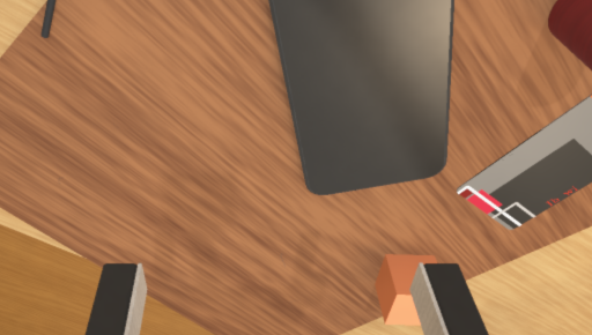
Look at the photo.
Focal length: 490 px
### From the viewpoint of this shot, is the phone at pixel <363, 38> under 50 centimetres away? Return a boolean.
True

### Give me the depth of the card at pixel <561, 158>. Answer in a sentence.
It's roughly 28.6 centimetres from the lens.

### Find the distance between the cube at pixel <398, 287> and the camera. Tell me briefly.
30.8 centimetres.

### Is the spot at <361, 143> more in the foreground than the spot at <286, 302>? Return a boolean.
True

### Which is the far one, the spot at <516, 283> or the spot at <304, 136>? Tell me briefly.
the spot at <516, 283>

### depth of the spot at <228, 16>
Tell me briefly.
Roughly 21.7 centimetres from the viewpoint.

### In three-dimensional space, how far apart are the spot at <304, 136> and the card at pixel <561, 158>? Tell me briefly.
About 14.0 centimetres, straight-line.

